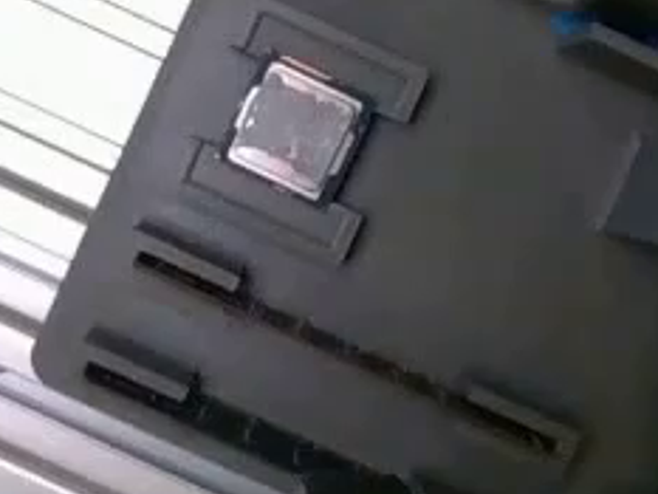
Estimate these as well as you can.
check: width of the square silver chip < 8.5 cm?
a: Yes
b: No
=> a
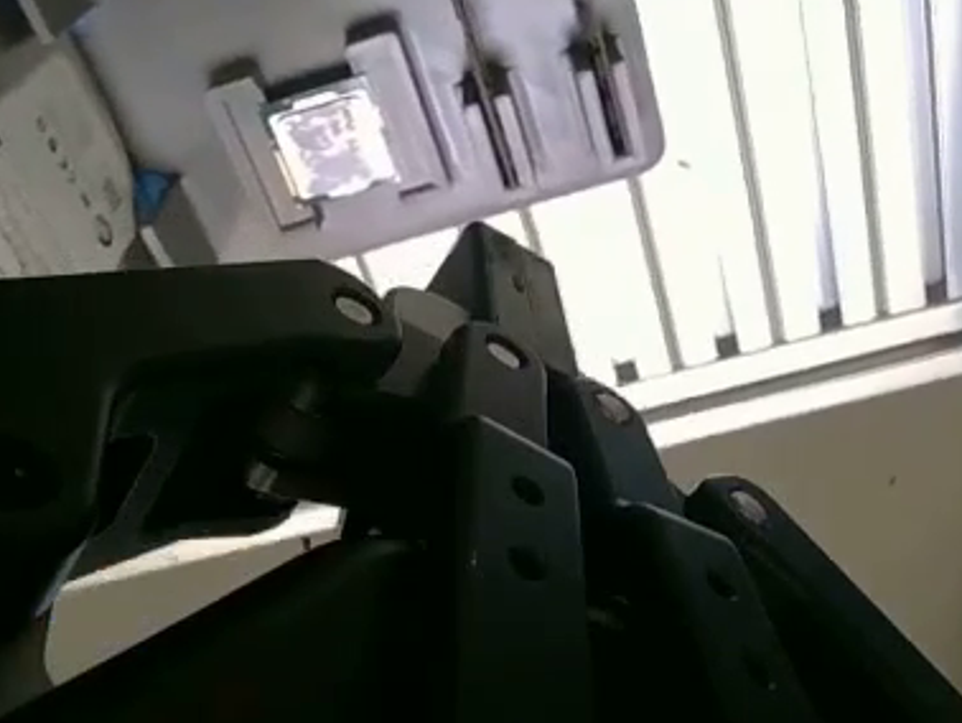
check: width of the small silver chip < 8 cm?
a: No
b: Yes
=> b
